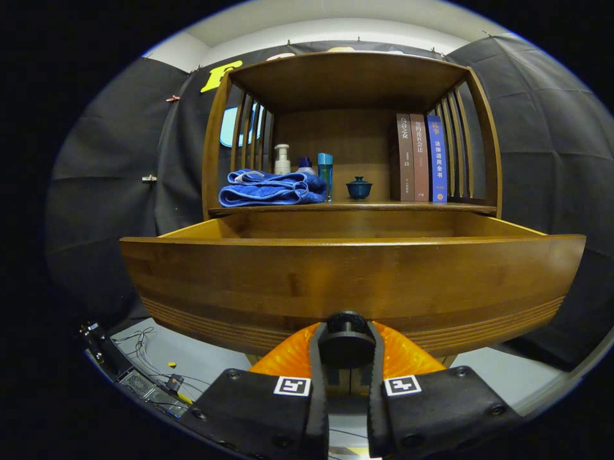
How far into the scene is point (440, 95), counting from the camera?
382 millimetres
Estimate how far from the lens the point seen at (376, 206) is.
303 millimetres
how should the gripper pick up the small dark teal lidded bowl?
Grip it gently around the bowl body and keep it upright so the loose-looking lid doesn't fall off.
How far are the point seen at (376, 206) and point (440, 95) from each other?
487 millimetres
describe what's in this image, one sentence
A fisheye view of a gripper in front of a wooden cabinet with an open drawer, and a shelf above it holding a blue towel, bottles, a small lidded bowl and some thick books.
